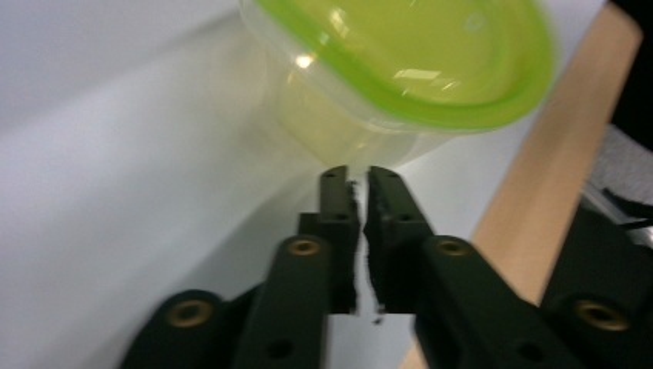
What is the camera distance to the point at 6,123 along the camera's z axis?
0.111m

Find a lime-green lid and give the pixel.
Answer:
(399, 62)

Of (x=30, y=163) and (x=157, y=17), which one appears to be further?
(x=157, y=17)

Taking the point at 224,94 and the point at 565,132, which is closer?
the point at 224,94

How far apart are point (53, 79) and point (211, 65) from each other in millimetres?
57

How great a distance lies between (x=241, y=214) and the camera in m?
0.121

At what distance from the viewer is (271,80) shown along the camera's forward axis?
0.489 ft

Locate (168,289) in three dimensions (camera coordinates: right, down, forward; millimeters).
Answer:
(-50, 33, 105)

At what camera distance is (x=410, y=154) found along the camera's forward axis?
0.153 m

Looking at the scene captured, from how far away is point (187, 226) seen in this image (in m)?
0.114

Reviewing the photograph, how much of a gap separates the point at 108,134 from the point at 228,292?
7.2cm

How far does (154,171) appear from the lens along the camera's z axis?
0.390 feet

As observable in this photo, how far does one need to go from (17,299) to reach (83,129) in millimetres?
57

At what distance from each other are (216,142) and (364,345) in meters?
0.092

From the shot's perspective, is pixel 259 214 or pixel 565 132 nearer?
pixel 259 214

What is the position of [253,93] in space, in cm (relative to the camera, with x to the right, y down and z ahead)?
(-3.2, -4.0, 14.5)

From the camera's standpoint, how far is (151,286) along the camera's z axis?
4.09 inches

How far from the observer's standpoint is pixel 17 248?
9.8cm
